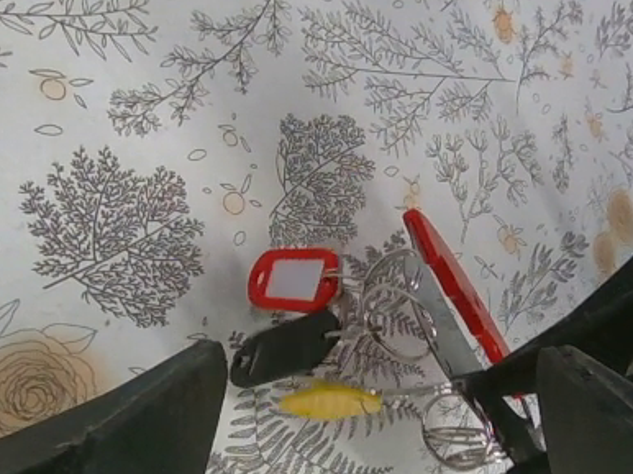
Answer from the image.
Distance from the fingertips to the red tag at <289, 279>: 9.2 cm.
